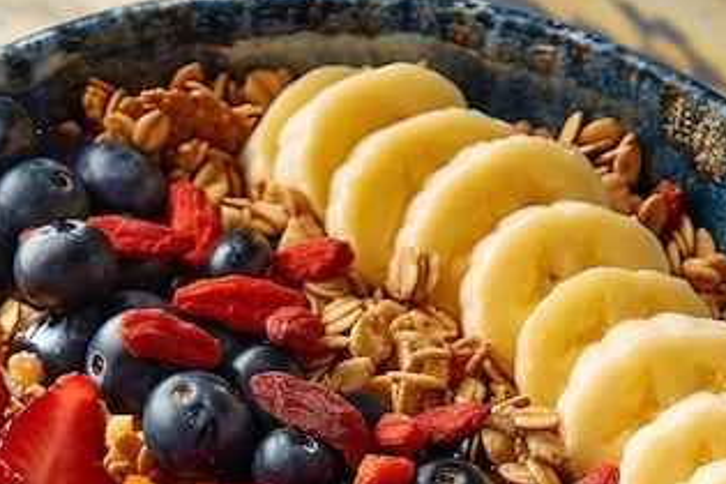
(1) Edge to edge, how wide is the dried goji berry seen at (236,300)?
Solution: 0.8 cm
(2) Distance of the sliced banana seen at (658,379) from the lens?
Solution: 36.2 cm
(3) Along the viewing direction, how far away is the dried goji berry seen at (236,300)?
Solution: 37.3 cm
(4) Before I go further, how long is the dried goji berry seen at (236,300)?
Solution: 2.0 cm
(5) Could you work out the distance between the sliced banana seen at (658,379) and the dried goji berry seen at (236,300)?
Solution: 6.3 cm
